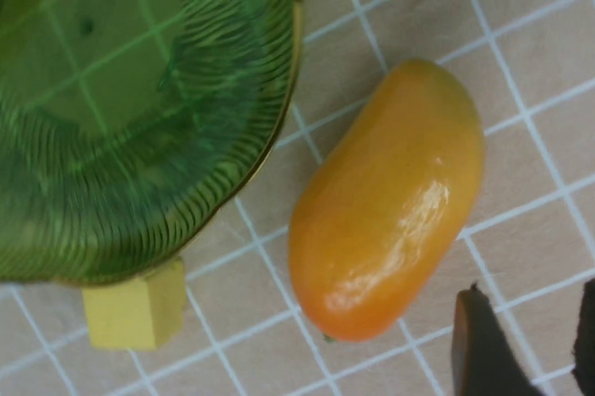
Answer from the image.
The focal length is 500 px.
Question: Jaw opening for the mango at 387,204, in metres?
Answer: 0.063 m

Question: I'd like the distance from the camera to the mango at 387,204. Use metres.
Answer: 0.198 m

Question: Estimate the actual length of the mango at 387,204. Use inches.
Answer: 4.5 in

